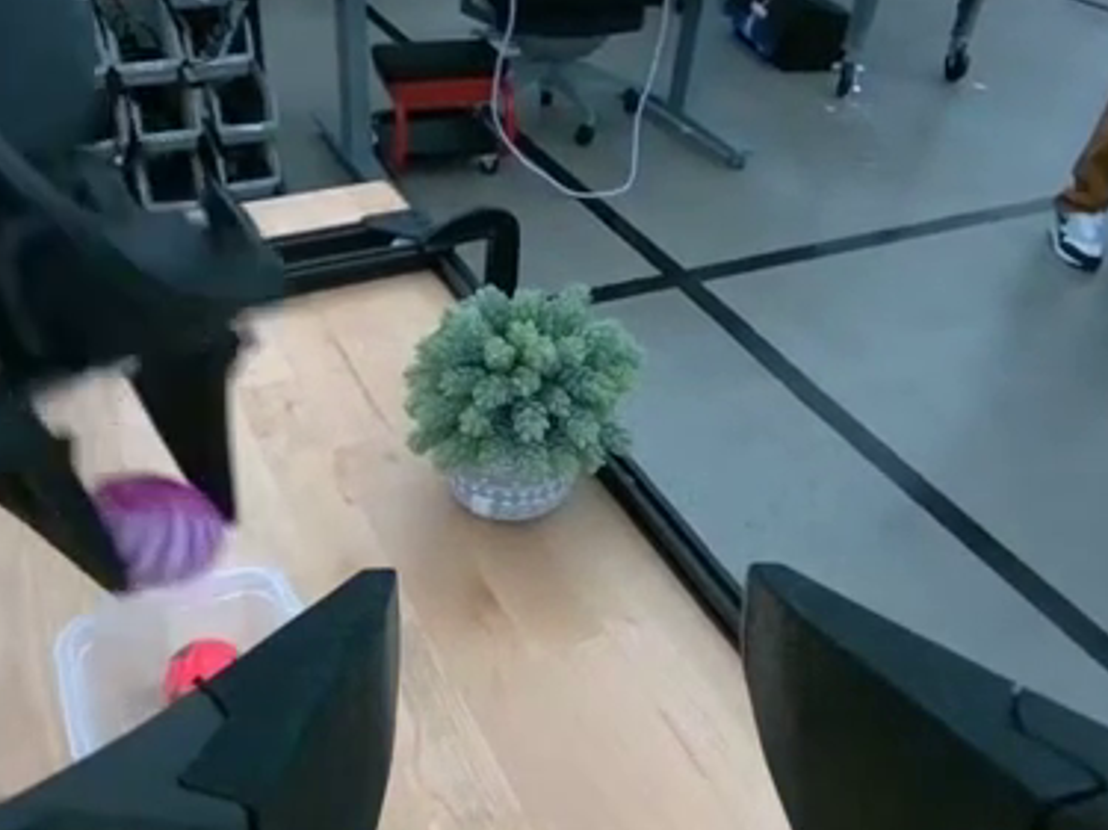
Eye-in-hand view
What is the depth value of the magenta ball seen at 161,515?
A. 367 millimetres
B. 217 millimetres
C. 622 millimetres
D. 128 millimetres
A
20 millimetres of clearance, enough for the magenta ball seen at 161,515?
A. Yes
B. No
B
